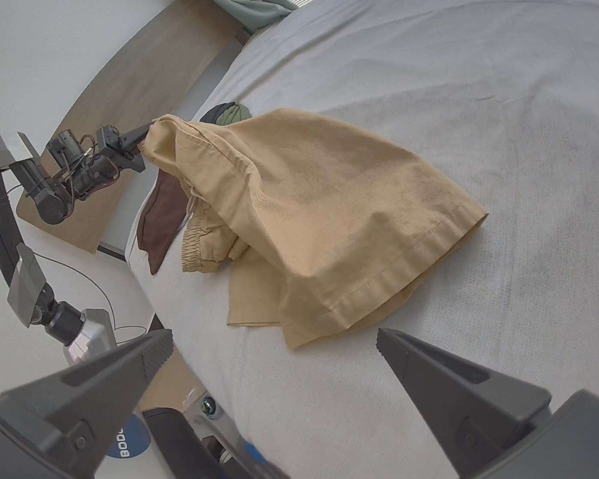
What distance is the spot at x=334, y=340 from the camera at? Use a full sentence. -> From where the picture was taken, the spot at x=334, y=340 is about 8.1 inches away.
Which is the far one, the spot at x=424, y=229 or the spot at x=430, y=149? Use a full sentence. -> Of the spot at x=424, y=229 and the spot at x=430, y=149, the one farther from the camera is the spot at x=430, y=149.
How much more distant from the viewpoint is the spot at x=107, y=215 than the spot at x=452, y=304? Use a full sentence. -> The spot at x=107, y=215 sits deeper in the scene than the spot at x=452, y=304, by 22.1 inches.
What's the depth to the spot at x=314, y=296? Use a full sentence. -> The spot at x=314, y=296 is at a depth of 6.4 inches.
